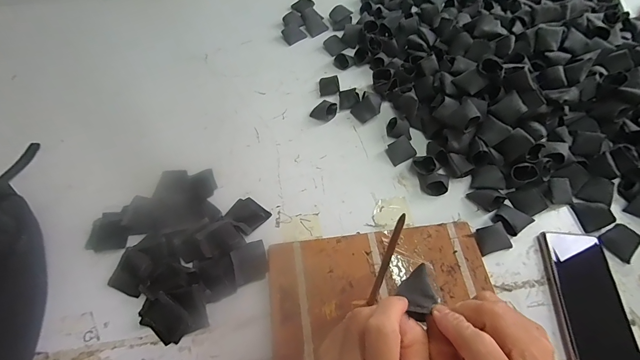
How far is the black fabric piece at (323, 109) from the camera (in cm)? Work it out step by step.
Edge pixels: (314, 108), (336, 114)
Real span ≈ 4.0 cm
Span in the image = √((336 - 314)² + (114 - 108)²) = 23 px
Focal length ≈ 320 px
Distance from the camera = focal length · real span / span in the image = 320 · 4.0 / 23 = 55.7 cm
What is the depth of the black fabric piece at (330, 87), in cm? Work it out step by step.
Edge pixels: (318, 88), (339, 84)
Real span ≈ 3.8 cm
Span in the image = √((339 - 318)² + (88 - 84)²) = 21 px
Distance from the camera = focal length · real span / span in the image = 320 · 3.8 / 21 = 57.9 cm
